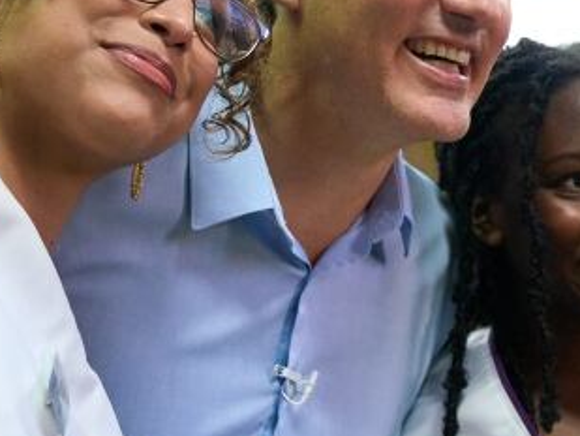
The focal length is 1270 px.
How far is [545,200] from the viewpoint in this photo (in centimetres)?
177

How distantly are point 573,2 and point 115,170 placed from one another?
4544 mm

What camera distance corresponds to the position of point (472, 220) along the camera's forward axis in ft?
6.25

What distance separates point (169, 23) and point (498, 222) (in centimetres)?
74

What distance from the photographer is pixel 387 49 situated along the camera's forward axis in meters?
1.60

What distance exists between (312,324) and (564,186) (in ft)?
1.36

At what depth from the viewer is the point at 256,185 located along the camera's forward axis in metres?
1.65

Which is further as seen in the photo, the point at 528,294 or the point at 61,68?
the point at 528,294

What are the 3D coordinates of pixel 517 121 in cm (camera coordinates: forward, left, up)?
(186, -34, 14)

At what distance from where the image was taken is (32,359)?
1.13 m

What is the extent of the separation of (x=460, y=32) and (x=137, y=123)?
0.52 metres

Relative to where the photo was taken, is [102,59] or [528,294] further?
[528,294]

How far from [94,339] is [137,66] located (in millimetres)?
442

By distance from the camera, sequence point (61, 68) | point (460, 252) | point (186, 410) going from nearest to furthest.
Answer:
point (61, 68) → point (186, 410) → point (460, 252)

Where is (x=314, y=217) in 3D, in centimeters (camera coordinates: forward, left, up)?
(172, -3, 0)

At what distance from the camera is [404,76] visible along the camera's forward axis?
1600 mm

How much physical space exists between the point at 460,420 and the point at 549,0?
419 centimetres

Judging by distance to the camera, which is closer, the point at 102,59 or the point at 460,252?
the point at 102,59

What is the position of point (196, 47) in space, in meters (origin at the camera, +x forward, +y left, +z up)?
(1.35, 0.10, 0.18)

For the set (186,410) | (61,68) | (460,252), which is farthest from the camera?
(460,252)

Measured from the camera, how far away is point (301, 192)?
1.72 metres

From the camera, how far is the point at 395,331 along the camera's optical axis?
69.5 inches

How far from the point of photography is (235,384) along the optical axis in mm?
1604
